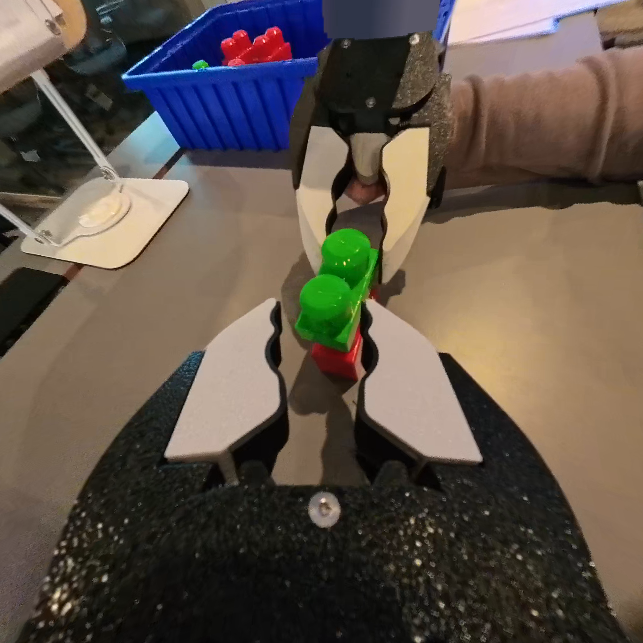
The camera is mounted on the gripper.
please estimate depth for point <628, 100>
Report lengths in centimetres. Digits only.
20.5

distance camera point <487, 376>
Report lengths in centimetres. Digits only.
19.7

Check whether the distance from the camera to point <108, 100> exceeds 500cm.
no

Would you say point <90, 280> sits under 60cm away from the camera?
yes

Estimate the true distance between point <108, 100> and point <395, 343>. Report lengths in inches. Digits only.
150.9

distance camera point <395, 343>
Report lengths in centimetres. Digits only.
9.8

